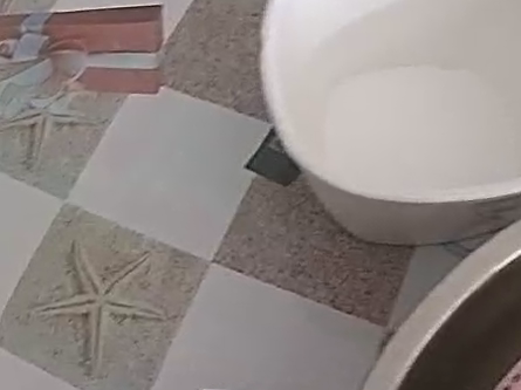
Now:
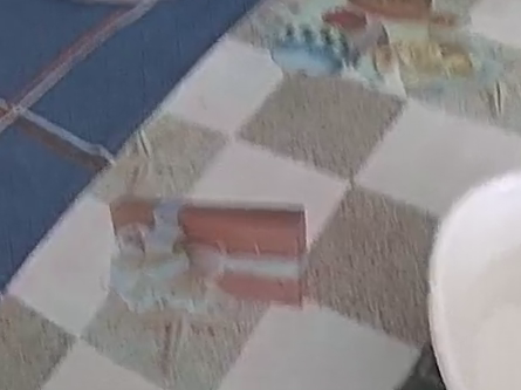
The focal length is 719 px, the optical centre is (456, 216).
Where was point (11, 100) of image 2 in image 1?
out of view
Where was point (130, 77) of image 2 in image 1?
out of view
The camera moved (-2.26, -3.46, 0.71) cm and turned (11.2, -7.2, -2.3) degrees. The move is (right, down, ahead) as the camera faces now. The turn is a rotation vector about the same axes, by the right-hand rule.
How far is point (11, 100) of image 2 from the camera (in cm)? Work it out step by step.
Same point in image 1: out of view, so can't triangulate
Depth ≈ 34.3 cm
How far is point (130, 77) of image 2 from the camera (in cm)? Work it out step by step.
Same point in image 1: out of view, so can't triangulate
Depth ≈ 35.4 cm
